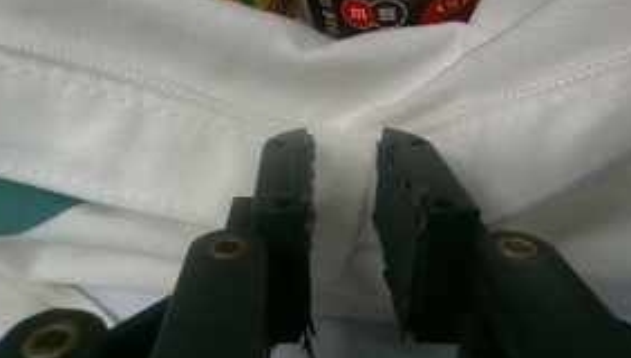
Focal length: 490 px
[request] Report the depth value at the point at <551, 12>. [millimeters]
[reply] Close to 83 mm.
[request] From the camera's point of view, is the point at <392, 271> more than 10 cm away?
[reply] no
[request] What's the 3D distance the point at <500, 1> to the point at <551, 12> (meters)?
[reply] It's about 0.035 m.
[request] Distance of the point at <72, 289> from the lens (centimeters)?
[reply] 12.2 cm, roughly.
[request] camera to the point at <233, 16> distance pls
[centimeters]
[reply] I'd estimate 10.7 cm.
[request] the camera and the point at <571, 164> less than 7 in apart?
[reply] yes
